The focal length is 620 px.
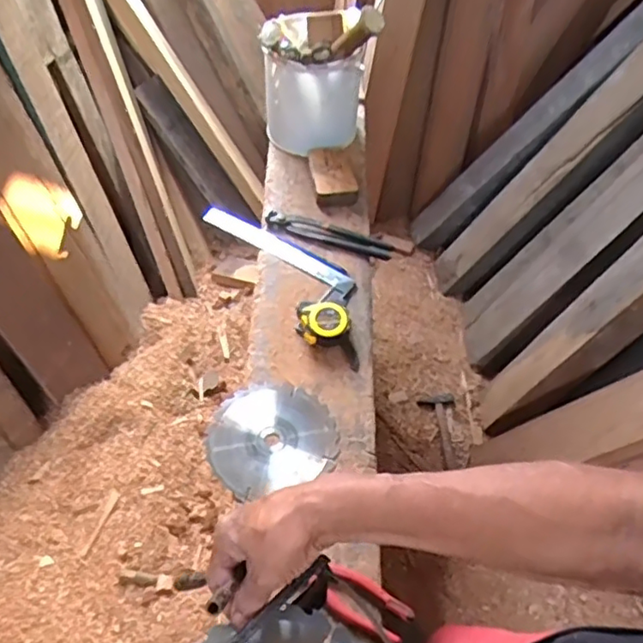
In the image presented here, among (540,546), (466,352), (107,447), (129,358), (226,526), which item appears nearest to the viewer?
(540,546)

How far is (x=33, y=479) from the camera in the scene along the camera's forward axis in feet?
3.42

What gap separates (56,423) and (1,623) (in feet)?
1.15

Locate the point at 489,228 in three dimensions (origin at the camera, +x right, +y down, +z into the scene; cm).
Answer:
(41.8, -23.2, 155.0)

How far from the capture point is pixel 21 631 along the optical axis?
0.84 m

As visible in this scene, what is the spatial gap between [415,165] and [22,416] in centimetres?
108.8

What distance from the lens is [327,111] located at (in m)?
1.07

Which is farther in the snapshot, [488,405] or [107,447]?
[488,405]

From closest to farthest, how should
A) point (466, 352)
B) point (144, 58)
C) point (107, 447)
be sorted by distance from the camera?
point (107, 447), point (144, 58), point (466, 352)

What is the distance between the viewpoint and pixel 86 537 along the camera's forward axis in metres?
0.98

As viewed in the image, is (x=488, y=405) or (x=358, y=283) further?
(x=488, y=405)

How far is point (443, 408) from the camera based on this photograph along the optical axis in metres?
1.50

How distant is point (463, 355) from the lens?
1583mm

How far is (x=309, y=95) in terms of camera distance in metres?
1.04

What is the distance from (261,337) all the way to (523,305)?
2.400 ft

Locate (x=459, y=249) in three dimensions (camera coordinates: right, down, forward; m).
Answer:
(0.360, -0.186, 1.618)

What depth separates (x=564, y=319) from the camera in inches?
50.78

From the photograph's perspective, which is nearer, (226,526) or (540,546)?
(540,546)

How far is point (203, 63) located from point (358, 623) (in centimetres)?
132.9

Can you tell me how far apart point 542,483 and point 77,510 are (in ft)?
2.75

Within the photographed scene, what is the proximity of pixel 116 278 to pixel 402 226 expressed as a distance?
840 millimetres

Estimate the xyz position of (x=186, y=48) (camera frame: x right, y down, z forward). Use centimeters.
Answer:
(-33.0, -66.7, 151.7)

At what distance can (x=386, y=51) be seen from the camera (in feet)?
4.57
